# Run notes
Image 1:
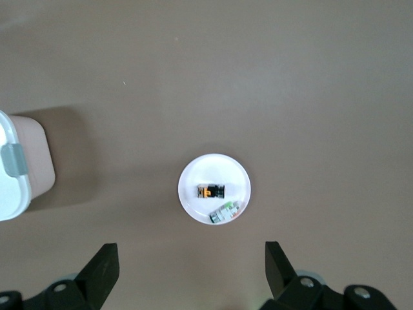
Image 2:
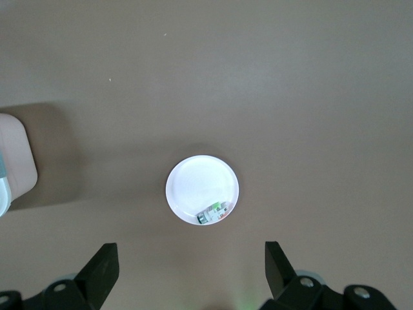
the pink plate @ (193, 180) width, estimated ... 7.3 inches
